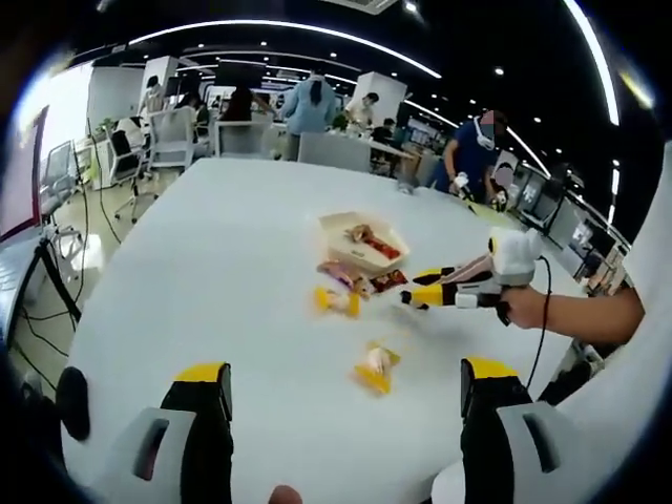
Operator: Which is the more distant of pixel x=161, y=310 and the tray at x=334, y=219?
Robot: tray at x=334, y=219
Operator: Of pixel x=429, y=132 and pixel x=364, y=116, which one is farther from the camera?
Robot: pixel x=429, y=132
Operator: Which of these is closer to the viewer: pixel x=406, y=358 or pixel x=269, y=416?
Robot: pixel x=269, y=416
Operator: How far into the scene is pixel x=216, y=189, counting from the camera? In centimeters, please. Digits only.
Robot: 58.1
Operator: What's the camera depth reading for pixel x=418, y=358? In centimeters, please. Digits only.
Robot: 29.5
